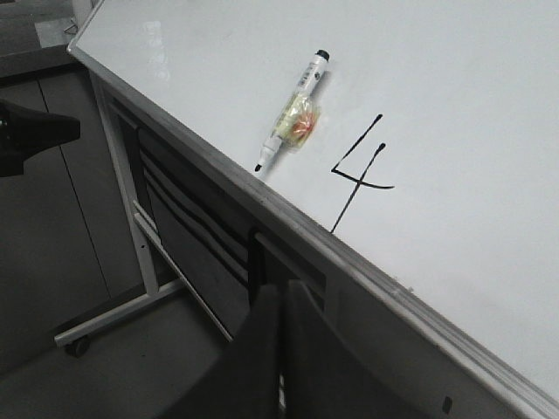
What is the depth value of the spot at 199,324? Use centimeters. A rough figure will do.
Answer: 139
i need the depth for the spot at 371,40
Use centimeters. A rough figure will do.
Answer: 40
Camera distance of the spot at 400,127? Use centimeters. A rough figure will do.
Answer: 35
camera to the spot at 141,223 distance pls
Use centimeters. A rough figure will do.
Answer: 111
